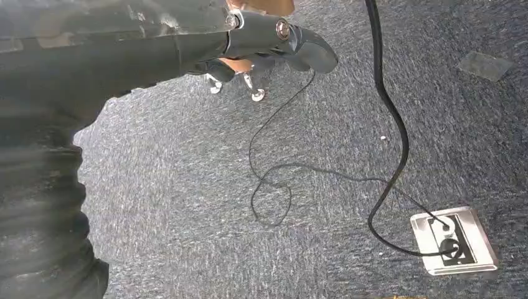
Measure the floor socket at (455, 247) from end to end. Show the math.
Physical size ≈ 11.7 cm
Endpoints: (449, 209), (459, 273)
Size in pixels = √((459 - 449)² + (273 - 209)²) = 65 px
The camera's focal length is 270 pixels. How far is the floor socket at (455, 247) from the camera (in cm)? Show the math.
Distance from the camera = focal length · physical size / size in pixels = 270 · 11.7 / 65 = 48.6 cm
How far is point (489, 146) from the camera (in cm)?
55.0
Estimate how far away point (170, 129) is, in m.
1.079
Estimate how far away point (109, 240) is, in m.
0.990
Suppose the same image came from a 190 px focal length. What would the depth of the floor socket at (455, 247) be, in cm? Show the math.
Distance from the camera = focal length · physical size / size in pixels = 190 · 11.7 / 65 = 34.2 cm
